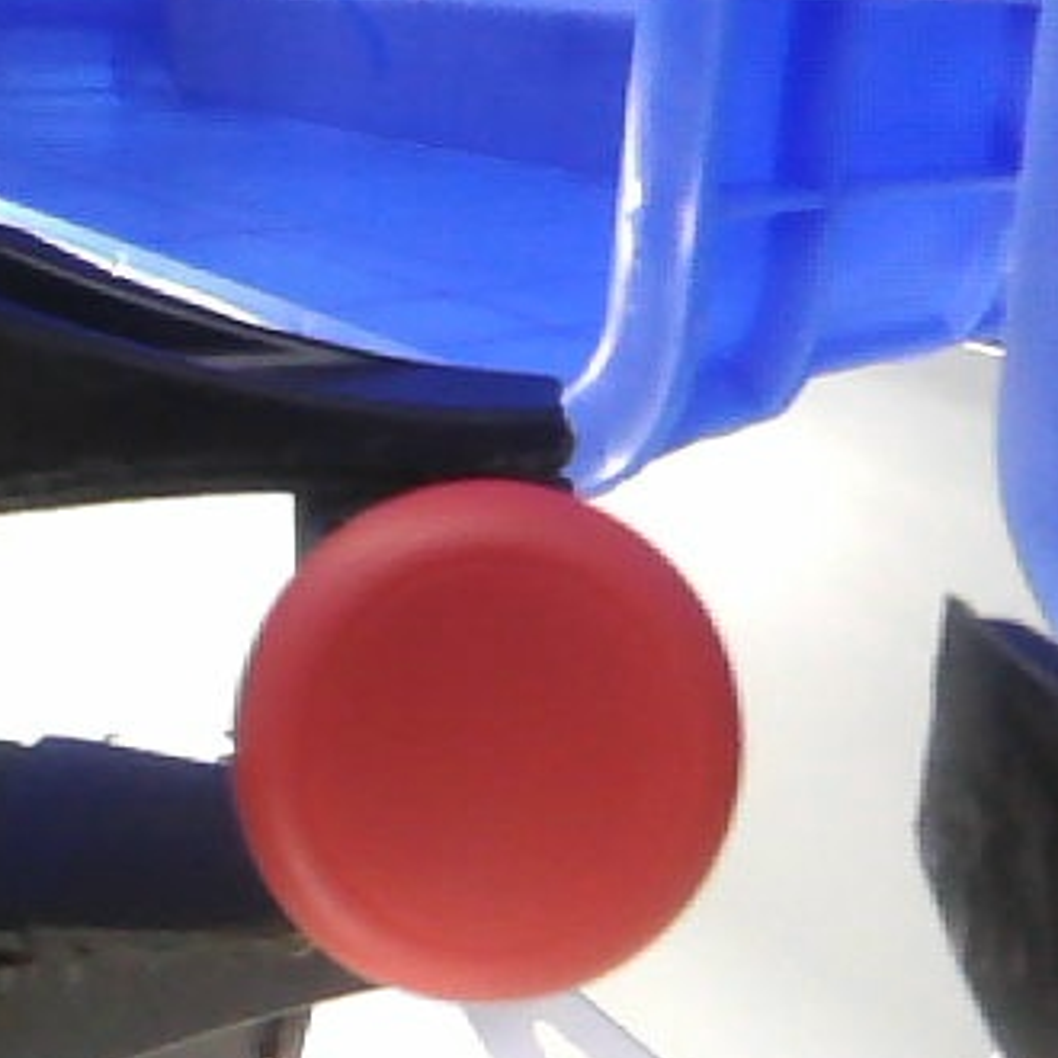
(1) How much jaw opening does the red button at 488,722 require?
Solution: around 1.5 in
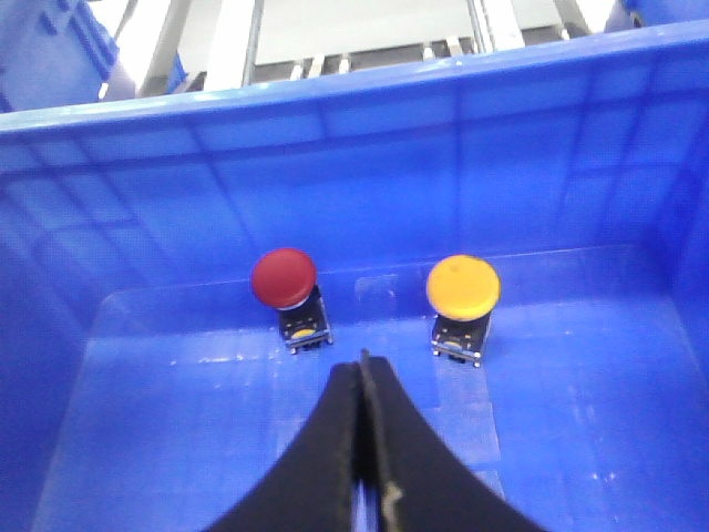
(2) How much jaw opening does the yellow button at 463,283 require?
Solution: around 1.5 in
